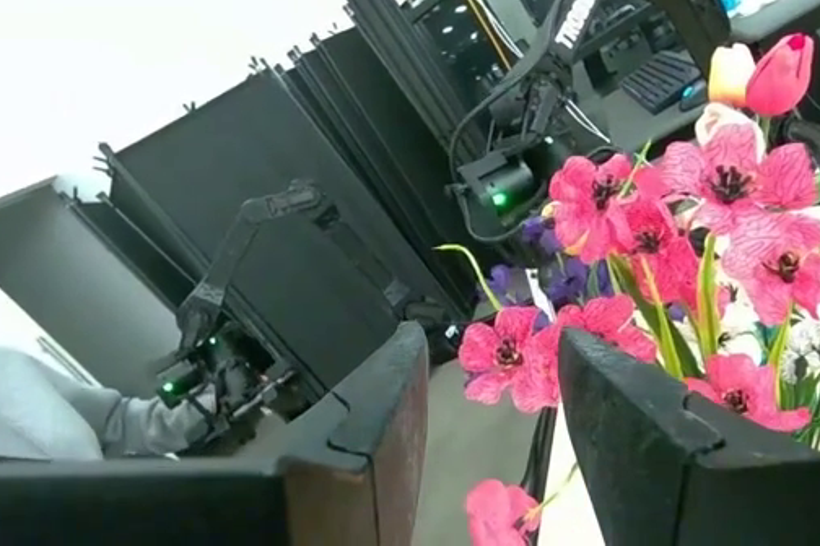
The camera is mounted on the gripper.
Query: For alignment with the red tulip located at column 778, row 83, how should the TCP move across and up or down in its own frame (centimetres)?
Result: The gripper should go 18.3 cm right and 4.2 cm up.
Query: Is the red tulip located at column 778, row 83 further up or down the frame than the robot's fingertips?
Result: In the frame, the red tulip located at column 778, row 83 appears further up.
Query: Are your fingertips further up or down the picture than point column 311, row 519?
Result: The fingertips are further up in the picture.
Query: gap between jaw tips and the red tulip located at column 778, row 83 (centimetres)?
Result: Looks like 29.7 cm.
